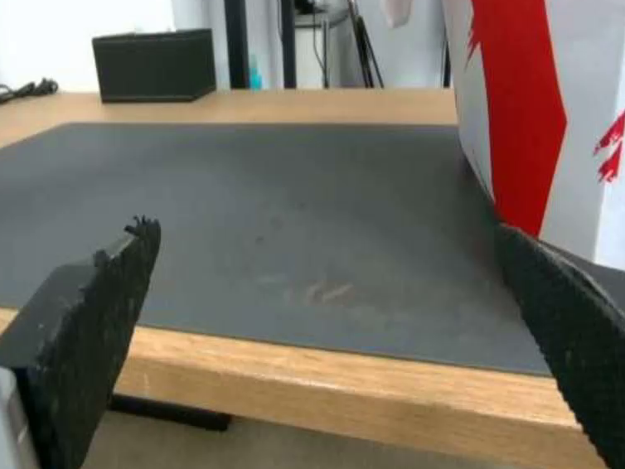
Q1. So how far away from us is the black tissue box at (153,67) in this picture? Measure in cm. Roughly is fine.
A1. 75 centimetres.

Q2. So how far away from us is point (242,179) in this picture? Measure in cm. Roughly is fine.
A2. 42 centimetres.

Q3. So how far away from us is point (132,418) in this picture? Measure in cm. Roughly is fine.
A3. 127 centimetres.

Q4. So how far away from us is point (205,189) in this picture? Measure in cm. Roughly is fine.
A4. 41 centimetres.

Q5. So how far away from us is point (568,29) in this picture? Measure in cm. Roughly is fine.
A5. 19 centimetres.

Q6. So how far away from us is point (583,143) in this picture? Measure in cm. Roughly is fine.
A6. 20 centimetres.

